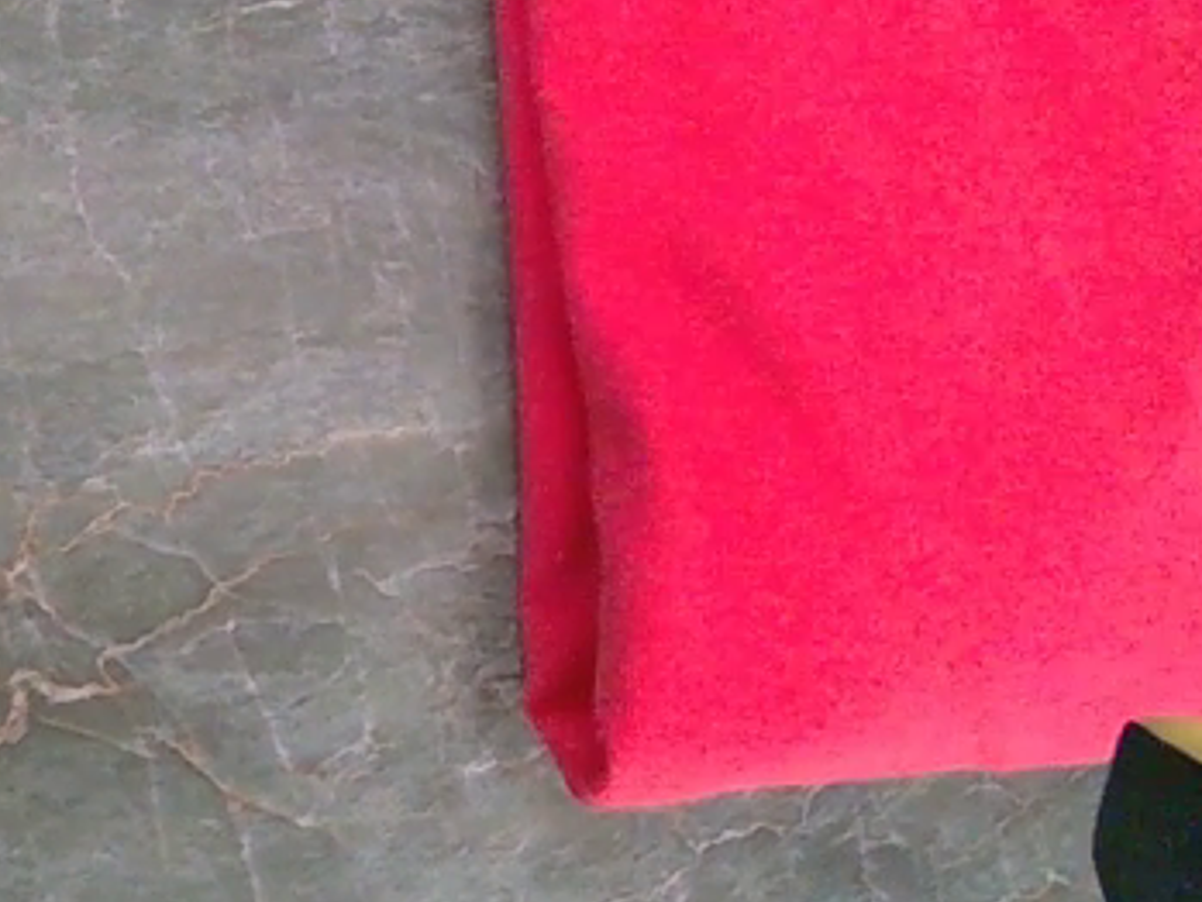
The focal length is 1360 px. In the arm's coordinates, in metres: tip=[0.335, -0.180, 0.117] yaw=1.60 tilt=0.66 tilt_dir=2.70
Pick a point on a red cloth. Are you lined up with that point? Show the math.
Red cloth: at (959, 135)
Where the gripper would land, going straight down: (193, 627)
Offset right in the picture ≈ 0.121 m
Offset up in the picture ≈ 0.075 m
Picture right, in the arm's axes = (cos(yaw), sin(yaw)) = (cos(1.60), sin(1.60)) = (-0.029, 1.000)
Picture up, in the arm's axes = (-sin(yaw), cos(yaw)) = (-1.000, -0.029)
Move = offset right × picture right + offset up × picture up = 0.121 × (-0.029, 1.000) + 0.075 × (-1.000, -0.029) = (-0.079, 0.119) m
New position = tip + move = (0.335, -0.180) + (-0.079, 0.119) = (0.256, -0.061) m
Distance to move = √((-0.079)² + 0.119²) = 0.143 m
Lined up (within 0.02 m)? 0.143 ≥ 0.02, so no
